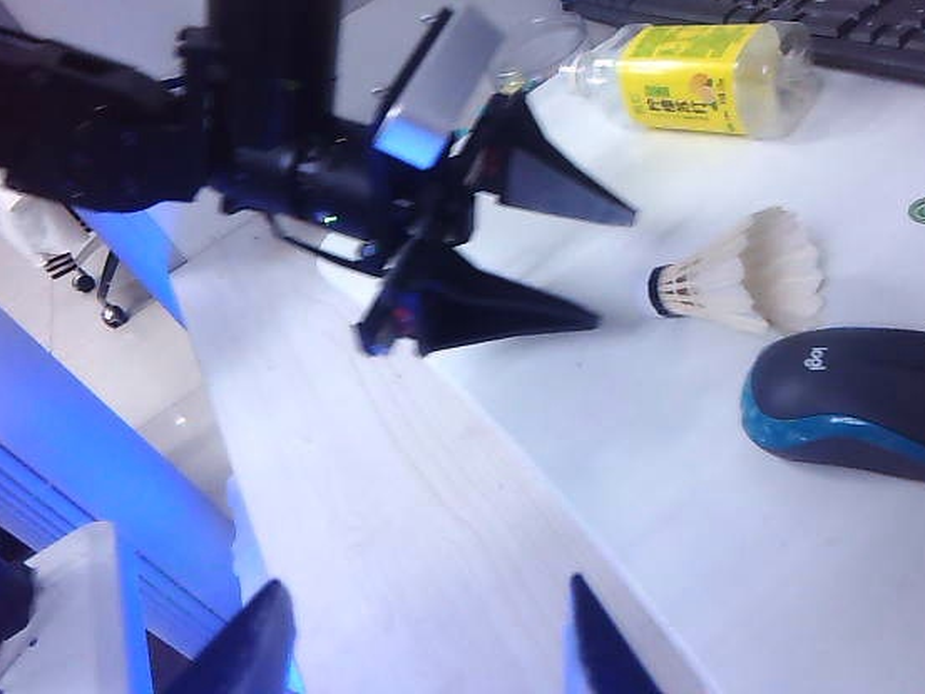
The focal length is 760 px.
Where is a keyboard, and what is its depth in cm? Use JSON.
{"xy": [914, 9], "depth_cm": 45.6}
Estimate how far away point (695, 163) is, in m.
0.478
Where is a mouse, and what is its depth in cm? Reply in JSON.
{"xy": [902, 402], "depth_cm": 27.1}
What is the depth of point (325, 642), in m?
0.399
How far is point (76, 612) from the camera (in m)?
0.465
